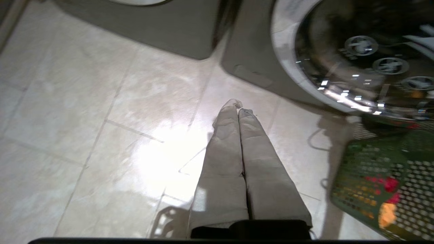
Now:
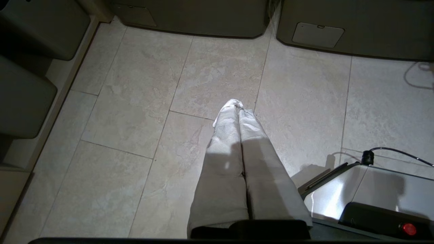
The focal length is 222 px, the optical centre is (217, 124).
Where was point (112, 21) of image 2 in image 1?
[45, 1]
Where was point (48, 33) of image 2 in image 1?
out of view
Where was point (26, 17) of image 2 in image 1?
out of view
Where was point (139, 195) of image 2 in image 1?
[68, 198]
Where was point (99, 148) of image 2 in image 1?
[25, 148]
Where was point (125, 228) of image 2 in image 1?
[51, 228]
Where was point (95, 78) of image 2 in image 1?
[22, 68]
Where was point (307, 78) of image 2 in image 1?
hidden
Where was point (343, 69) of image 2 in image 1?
[270, 107]
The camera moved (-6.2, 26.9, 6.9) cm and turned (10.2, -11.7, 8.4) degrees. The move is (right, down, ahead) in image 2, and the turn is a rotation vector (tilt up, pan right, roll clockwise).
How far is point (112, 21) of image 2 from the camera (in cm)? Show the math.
Match in image 1: (45, 1)
Lens distortion: small
Without the rotation = (45, 1) rotated by (-10.2, 11.7, -8.4) degrees = (106, 78)
Shift in y = 78 - 21 = 57 px
Pixels from centre = 78 - 124 = -46 px
Depth = (focal length · move down - pixels from centre · move ahead) / shift = (222 · 26.9 - (-46) · 6.9) / 57 = (5971.8 - (-317.4)) / 57 = 6289.2 / 57 = 110.3 cm
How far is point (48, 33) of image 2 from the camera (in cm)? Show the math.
Match in image 1: out of view, so can't triangulate
Estimated depth ≈ 87.5 cm
